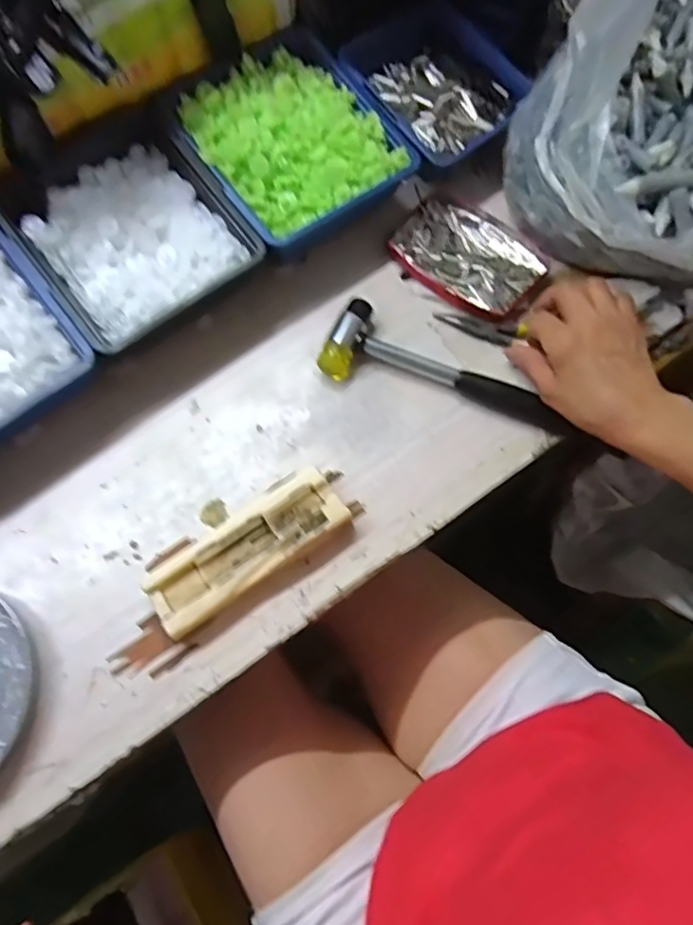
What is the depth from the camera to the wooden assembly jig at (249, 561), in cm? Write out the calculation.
Opposite edges: (152, 602), (340, 473)
True size parallel to the image plane ≈ 15.4 cm
Size in pixels = √((340 − 152)² + (602 − 473)²) = 228 px
Focal length ≈ 600 px
Depth = focal length × true size ÷ size in pixels = 600 × 15.4 ÷ 228 = 40.5 cm
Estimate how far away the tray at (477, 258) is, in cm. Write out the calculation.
Opposite edges: (409, 216), (532, 301)
True size parallel to the image plane ≈ 12.3 cm
Size in pixels = √((532 − 409)² + (301 − 216)²) = 150 px
Depth = focal length × true size ÷ size in pixels = 600 × 12.3 ÷ 150 = 49.2 cm
